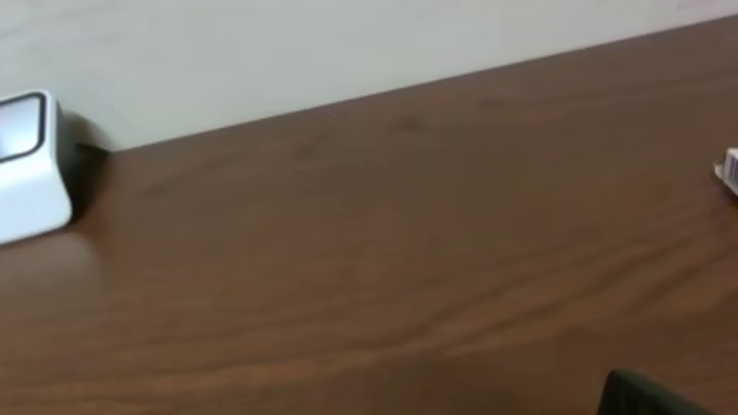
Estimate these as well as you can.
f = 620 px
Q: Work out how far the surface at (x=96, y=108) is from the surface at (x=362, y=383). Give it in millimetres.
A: 409 millimetres.
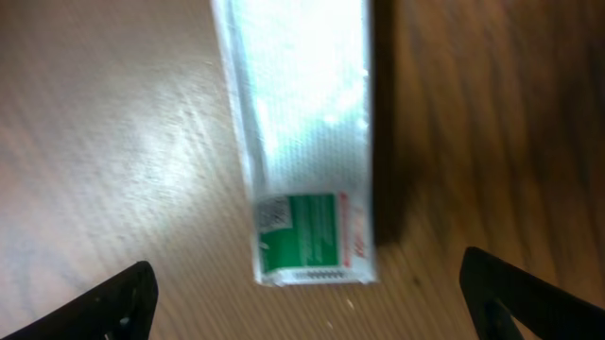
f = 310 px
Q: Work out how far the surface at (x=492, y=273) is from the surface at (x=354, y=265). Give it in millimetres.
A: 56 millimetres.
